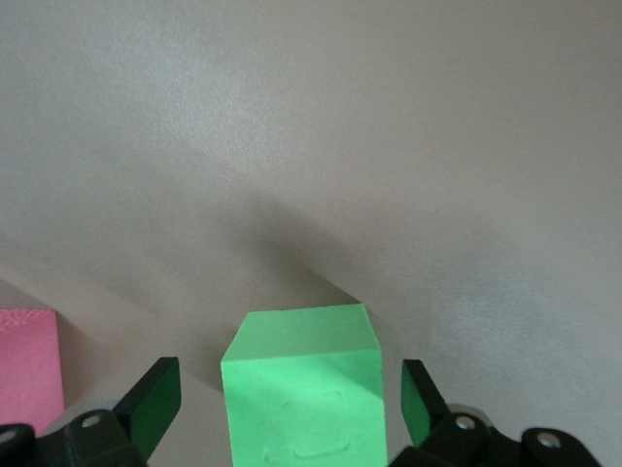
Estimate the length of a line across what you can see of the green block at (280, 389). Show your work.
Physical span ~ 6.1 cm
Endpoints: (224, 393), (382, 384)
Span in the image = sqrt((382 - 224)**2 + (393 - 384)**2) = 158 px
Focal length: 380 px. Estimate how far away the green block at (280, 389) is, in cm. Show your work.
Distance from the camera = focal length * physical span / span in the image = 380 * 6.1 / 158 = 14.7 cm
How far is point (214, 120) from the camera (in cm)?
18.8
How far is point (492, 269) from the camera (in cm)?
19.9
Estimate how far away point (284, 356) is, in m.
0.143
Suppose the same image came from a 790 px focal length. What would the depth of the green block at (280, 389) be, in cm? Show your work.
Distance from the camera = focal length * physical span / span in the image = 790 * 6.1 / 158 = 30.5 cm
